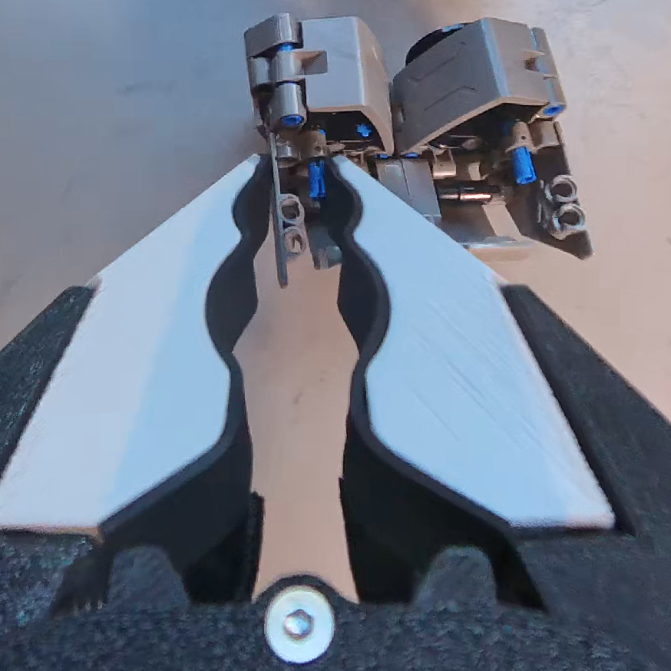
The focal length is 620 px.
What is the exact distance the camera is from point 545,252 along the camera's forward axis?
0.651 ft

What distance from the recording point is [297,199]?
5.46 inches

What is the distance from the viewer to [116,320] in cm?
8.8

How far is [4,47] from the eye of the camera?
16.6cm

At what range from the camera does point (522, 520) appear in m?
0.07

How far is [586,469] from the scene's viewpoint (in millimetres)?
74

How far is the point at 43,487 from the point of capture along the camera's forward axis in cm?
6.9

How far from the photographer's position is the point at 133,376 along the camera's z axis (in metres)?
0.08

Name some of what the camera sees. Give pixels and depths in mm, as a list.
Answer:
- grey motor-block assembly [406,110]: 148 mm

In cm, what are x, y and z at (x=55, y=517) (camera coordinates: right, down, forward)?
(-2.9, 1.8, 6.7)
